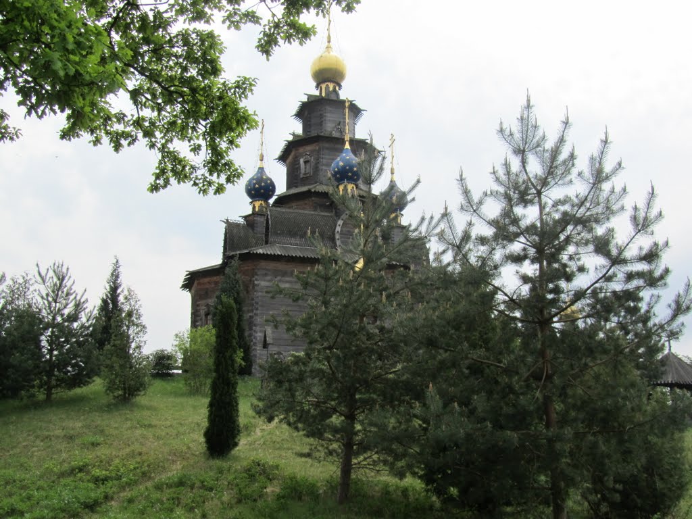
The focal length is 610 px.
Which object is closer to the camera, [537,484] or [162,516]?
[537,484]

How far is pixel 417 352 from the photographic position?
8977 millimetres

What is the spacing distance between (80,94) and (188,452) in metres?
9.73

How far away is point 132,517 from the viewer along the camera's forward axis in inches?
376

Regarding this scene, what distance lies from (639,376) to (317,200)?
72.8 ft

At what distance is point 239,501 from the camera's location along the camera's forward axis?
33.5 feet

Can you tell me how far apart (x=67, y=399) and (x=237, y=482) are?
382 inches

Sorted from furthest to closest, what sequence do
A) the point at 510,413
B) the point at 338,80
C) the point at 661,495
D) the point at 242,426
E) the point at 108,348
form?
the point at 338,80 → the point at 108,348 → the point at 242,426 → the point at 661,495 → the point at 510,413

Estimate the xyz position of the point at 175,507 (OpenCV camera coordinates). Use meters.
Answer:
(-2.76, 4.01, 9.91)

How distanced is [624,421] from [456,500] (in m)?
2.77

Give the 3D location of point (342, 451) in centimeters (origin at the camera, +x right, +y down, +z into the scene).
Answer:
(-5, 320, 1022)

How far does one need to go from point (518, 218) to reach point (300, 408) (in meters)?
4.54

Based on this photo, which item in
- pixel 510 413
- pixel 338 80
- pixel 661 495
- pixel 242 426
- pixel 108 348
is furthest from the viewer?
pixel 338 80

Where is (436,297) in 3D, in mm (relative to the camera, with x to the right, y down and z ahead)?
(1272, 529, 8633)

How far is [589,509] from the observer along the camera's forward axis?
10.3 meters

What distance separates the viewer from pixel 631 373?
24.4ft

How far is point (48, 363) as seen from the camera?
17766 millimetres

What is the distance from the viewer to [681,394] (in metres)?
7.19

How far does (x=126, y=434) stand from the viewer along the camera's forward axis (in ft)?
46.6

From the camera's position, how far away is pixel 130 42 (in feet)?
22.7

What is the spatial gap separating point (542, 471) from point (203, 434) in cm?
792

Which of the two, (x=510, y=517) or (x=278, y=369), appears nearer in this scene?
(x=510, y=517)

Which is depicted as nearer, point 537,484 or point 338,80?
point 537,484
